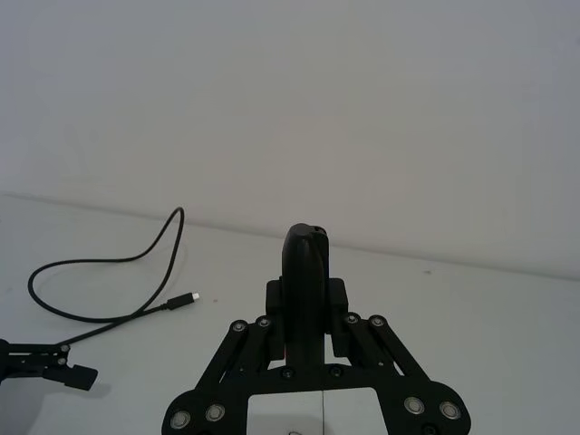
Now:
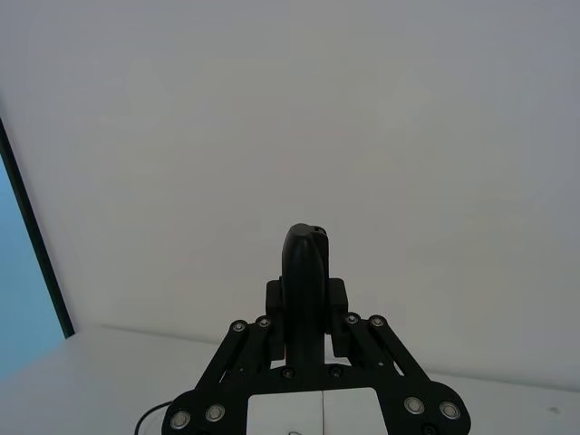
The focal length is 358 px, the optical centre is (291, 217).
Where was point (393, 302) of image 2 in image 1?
[316, 175]
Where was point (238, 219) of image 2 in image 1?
[171, 73]
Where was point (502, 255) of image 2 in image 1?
[418, 135]
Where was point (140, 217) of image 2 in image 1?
[56, 58]
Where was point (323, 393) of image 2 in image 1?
on the gripper
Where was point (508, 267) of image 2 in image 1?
[422, 148]
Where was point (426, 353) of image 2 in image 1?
[338, 227]
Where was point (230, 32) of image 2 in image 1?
out of view
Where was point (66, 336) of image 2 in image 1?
out of view
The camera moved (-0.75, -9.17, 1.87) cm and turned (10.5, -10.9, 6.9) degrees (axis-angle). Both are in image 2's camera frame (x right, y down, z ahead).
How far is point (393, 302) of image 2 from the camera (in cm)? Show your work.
Same point in image 1: (316, 175)
Lens distortion: small
With the camera's turn undone = (316, 175) rotated by (-10.5, 10.9, -6.9) degrees = (384, 234)
Parallax in y = 234 - 302 = -68 px
Pixels from centre = 234 - 217 = 17 px
Depth = (focal length * move down - pixels from centre * move ahead) / parallax = (358 * (-9.17) - 17 * 1.87) / (-68) = (-3282.86 - 31.79) / (-68) = -3314.65 / (-68) = 48.7 cm
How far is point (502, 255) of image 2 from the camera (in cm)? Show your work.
Same point in image 1: (418, 135)
Lens distortion: small
With the camera's turn undone = (418, 135) rotated by (-10.5, 10.9, -6.9) degrees = (488, 178)
Parallax in y = 178 - 255 = -77 px
Pixels from centre = 178 - 217 = -39 px
Depth = (focal length * move down - pixels from centre * move ahead) / parallax = (358 * (-9.17) - (-39) * 1.87) / (-77) = (-3282.86 - (-72.93)) / (-77) = -3209.93 / (-77) = 41.7 cm
